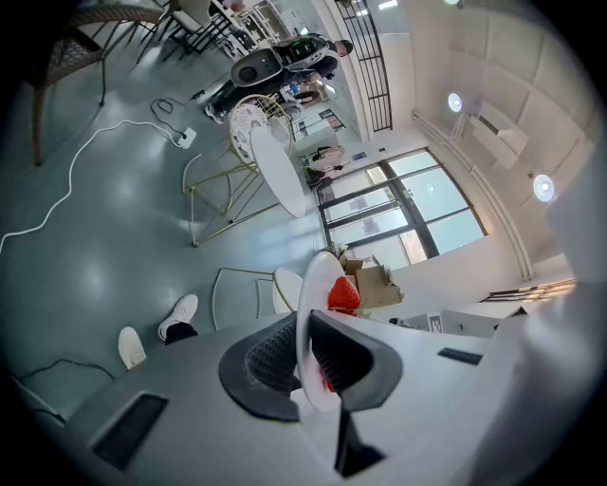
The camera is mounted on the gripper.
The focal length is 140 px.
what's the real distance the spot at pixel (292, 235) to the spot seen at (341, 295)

7.2 ft

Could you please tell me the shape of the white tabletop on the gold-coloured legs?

Round, seen at an angle

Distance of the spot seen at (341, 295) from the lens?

0.5 ft

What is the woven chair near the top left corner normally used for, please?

It is normally used for sitting on.

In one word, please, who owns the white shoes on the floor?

I can't tell who owns the shoes from the photo.

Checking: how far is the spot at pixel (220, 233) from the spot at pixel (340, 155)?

15.4 ft

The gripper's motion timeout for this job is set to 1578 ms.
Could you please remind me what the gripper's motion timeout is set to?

The gripper's motion timeout is set to 1578 ms.

